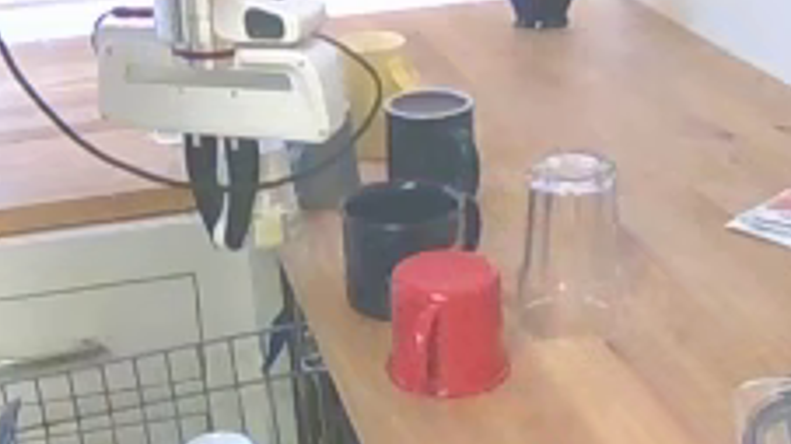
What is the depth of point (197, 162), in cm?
109.0
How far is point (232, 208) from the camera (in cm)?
109.3
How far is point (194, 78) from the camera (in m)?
1.058
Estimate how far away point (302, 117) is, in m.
1.031
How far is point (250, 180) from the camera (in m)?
1.093
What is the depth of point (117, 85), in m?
1.084
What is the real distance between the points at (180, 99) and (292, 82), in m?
0.098
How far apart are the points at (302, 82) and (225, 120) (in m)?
0.077
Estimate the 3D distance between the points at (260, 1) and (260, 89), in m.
0.068
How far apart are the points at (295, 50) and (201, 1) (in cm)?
7.7
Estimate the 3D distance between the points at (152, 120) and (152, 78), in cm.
3.4
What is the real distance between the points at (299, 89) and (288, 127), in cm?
3.3
